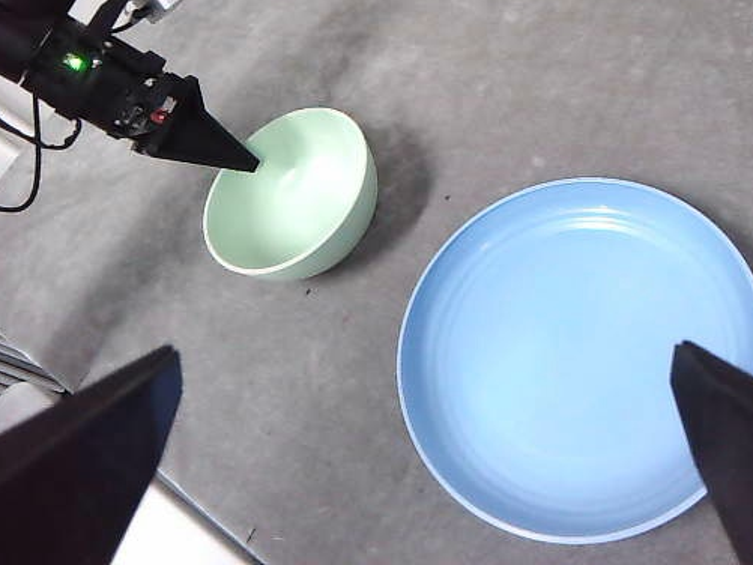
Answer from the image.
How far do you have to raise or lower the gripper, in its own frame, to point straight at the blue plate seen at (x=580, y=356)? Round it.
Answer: Shift 14 cm down.
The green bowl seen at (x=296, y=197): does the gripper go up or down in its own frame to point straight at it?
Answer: It's down.
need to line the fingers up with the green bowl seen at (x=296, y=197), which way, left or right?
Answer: It's left for the green bowl.
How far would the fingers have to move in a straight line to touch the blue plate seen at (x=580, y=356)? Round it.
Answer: About 27 cm.
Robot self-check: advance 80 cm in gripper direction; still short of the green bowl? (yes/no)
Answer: no
